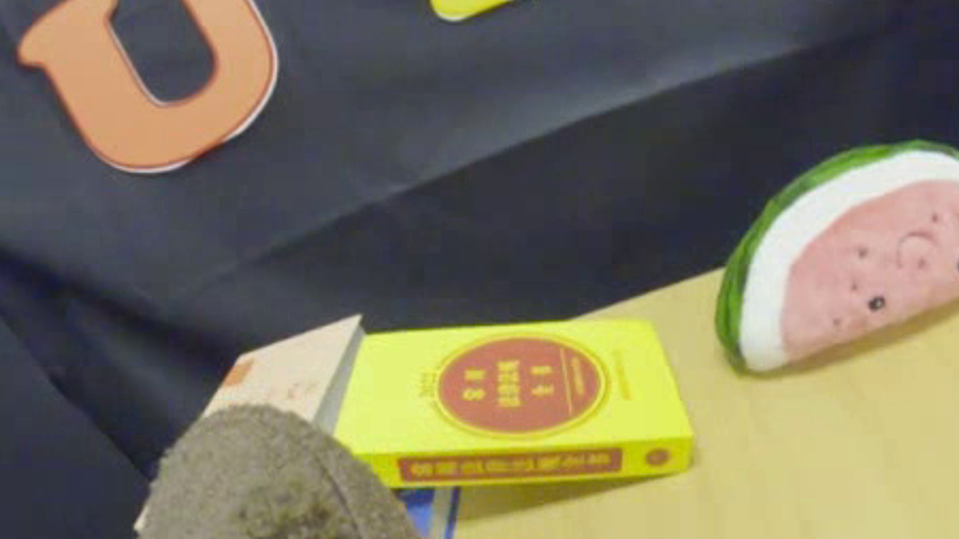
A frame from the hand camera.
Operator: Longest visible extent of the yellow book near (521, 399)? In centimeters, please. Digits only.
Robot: 26.5
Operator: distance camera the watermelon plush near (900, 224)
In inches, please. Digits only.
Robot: 17.8
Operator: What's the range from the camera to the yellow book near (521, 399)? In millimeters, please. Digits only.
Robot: 524
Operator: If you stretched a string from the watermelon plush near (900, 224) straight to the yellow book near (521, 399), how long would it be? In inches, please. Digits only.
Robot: 13.6
